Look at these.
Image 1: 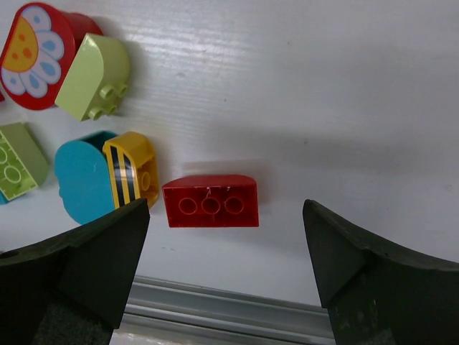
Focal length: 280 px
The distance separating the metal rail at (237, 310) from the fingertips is 6.0 in.
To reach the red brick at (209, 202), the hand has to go left.
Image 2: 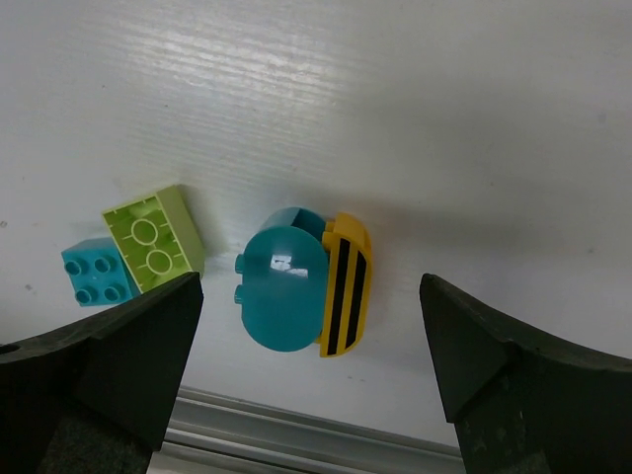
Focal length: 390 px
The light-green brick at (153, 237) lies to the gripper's left.
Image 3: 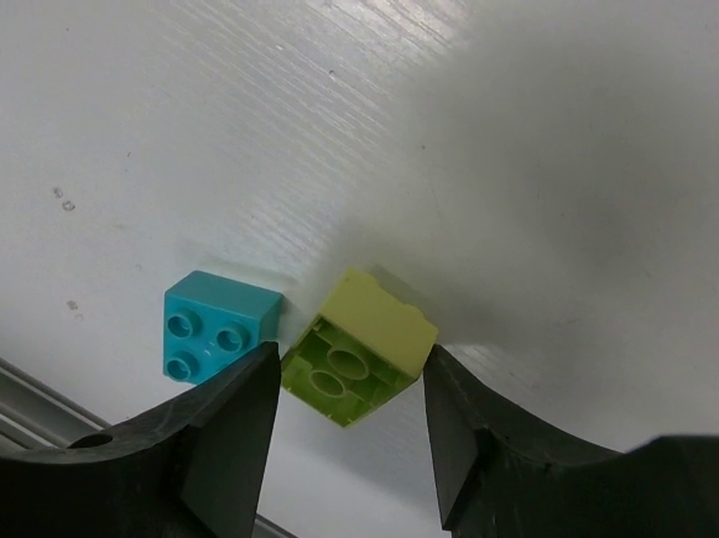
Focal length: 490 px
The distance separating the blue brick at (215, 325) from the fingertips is 1.6 in.
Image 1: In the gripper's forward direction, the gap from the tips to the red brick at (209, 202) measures 1.0 in.
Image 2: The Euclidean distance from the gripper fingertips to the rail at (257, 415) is 5.4 in.
